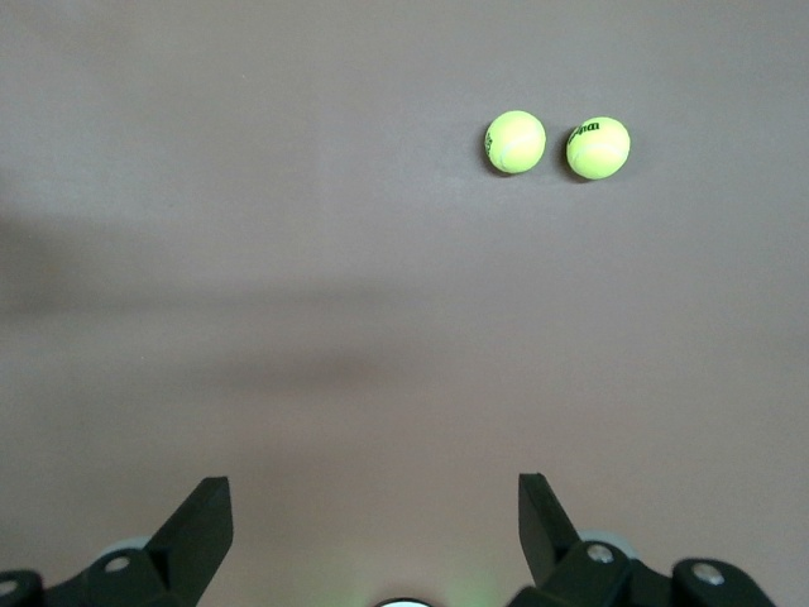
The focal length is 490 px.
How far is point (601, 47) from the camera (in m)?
0.57
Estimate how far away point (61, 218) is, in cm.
61.3
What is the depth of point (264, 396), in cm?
65.4
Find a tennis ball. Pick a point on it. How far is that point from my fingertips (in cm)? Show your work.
Where the fingertips would meet: pixel (375, 483), depth: about 16.4 cm
Tennis ball: pixel (515, 135), depth: about 53.1 cm
Forward = object depth - fingertip depth = 53.1 - 16.4 = 36.7 cm
Right of the fingertips: about 12.8 cm
Down from the fingertips: about -24.4 cm
Distance = sqrt(forward^2 + right^2 + down^2) = sqrt(36.7^2 + 12.8^2 + (-24.4)^2) = 45.9 cm
